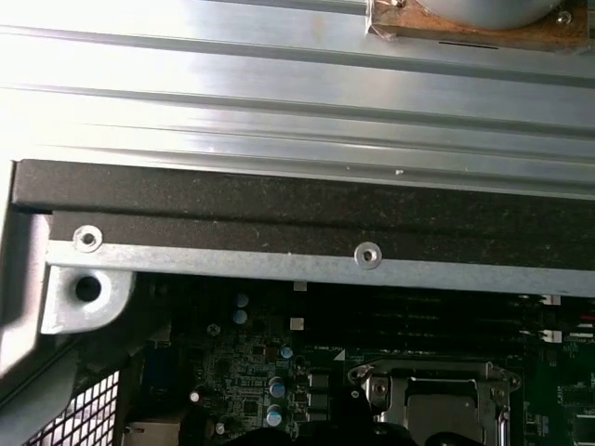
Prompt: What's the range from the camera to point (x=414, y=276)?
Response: ~0.07 meters

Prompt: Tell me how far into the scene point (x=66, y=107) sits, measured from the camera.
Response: ~0.24 meters

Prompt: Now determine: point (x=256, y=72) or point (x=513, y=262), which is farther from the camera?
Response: point (x=256, y=72)

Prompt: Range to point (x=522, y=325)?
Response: ~0.22 meters

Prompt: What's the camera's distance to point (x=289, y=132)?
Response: ~0.25 meters

